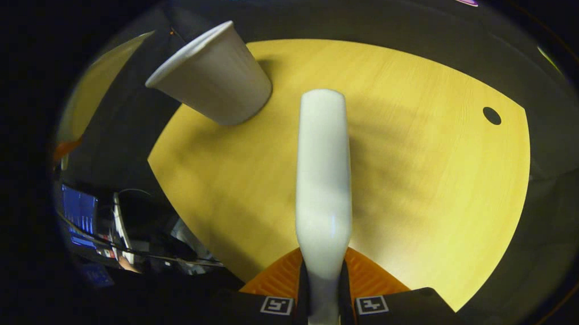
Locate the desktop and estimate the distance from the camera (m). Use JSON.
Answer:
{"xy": [426, 186], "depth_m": 0.172}

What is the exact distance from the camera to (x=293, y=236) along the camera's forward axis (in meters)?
0.22

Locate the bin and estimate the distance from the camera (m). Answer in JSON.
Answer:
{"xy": [214, 87], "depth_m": 0.235}

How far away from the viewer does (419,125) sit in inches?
7.69

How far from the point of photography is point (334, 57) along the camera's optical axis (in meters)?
0.30

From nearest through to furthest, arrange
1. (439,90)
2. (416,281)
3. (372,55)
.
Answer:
(416,281)
(439,90)
(372,55)

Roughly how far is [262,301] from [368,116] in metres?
0.26

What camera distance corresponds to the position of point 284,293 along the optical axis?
0.250 ft

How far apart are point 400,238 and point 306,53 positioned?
0.43 metres

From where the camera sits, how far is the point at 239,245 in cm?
25.2

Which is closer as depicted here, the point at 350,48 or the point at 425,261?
the point at 425,261

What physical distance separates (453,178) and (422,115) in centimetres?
10.8

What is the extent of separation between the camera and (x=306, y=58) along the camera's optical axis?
1.087 feet

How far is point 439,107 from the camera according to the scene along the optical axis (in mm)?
188

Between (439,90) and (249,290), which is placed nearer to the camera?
(249,290)

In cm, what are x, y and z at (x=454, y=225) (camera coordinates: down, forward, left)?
(8.6, 14.3, -20.1)

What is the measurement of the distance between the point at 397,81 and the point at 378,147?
143 millimetres

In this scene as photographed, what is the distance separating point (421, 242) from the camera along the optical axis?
157 mm

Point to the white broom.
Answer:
(323, 180)

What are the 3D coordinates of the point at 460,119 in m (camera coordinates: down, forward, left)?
(-0.082, 0.170, -0.241)
